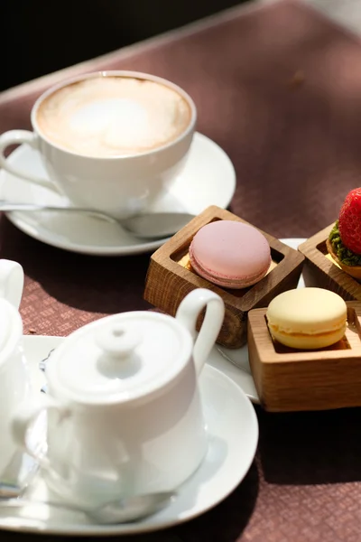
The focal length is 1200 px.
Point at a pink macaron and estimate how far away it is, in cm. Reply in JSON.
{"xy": [230, 254], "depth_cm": 63.9}
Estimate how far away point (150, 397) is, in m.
0.54
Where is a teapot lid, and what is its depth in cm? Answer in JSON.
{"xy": [120, 358], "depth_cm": 54.8}
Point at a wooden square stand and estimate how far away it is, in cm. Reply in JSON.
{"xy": [236, 302], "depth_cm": 63.6}
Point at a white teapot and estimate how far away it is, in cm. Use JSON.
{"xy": [126, 403], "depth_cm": 53.6}
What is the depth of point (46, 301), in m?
0.71
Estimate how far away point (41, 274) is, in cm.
73.0
